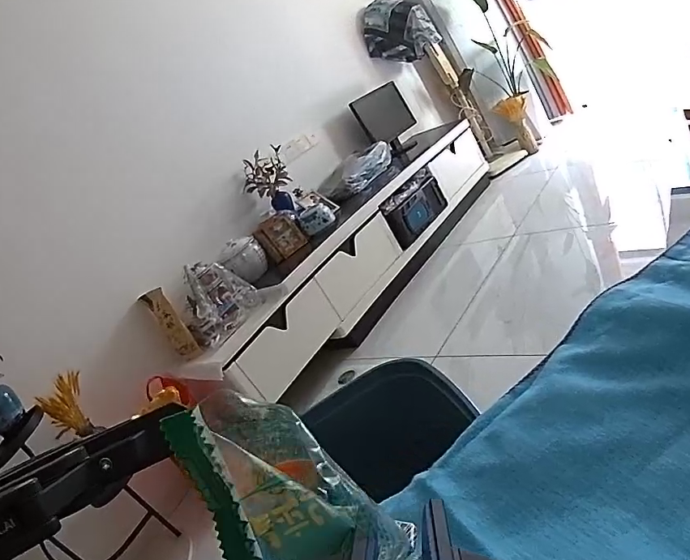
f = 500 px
Q: Could you estimate how far the point at (415, 70) is from the camera? A rough figure will do. Tell me briefly.
A: About 10ft from the camera.
Q: Give an estimate of the distance between the point at (458, 185) and the point at (546, 79). A rough figure will do. Tell me briefly.
A: Around 5ft.
Q: distance from camera to the point at (24, 378)? A rough figure will do. Tell me briefly.
A: Somewhere near 5ft.
Q: Depth order question: does the point at (443, 327) come after the point at (458, 185) going away from the camera? Reply YES or NO.
A: NO.
Q: Is the distance from the camera to the point at (289, 15) greater than the distance to the point at (546, 79)? Reply YES or NO.
A: NO.
Q: I want to know how far the point at (357, 53) is from the camera. A rough figure will do. Tell me briefly.
A: Around 9ft.
Q: What's the straight distance from the point at (415, 70) over to the point at (443, 327)? A rough figure will do. Tell me briefly.
A: Straight line: 7ft.
